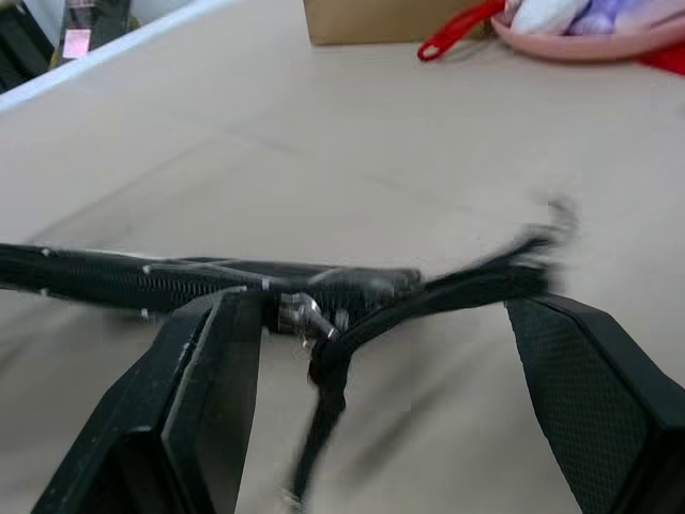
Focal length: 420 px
The depth of the point at (x=656, y=372) is 6.3 centimeters.
Along the camera's viewing axis, the point at (x=402, y=405) is 15.1 centimeters out.
In the real scene, the point at (x=416, y=394) and the point at (x=543, y=367) are separated by 7.5 centimeters, point to point.
Measured from the camera, the farther of the point at (x=416, y=394) and the point at (x=579, y=379) is the point at (x=416, y=394).
Looking through the camera, the point at (x=650, y=420) is about 5.7 centimeters away.
The point at (x=543, y=367) has a depth from the camera of 8.3 centimeters.
The depth at the point at (x=415, y=426) is 14.6 centimeters.
